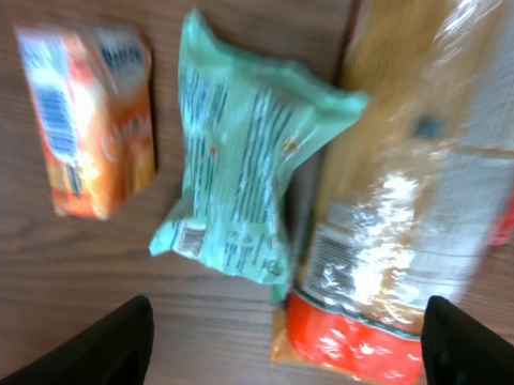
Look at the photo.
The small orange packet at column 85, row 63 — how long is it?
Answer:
74 mm
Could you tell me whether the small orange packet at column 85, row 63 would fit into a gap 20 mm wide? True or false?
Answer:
false
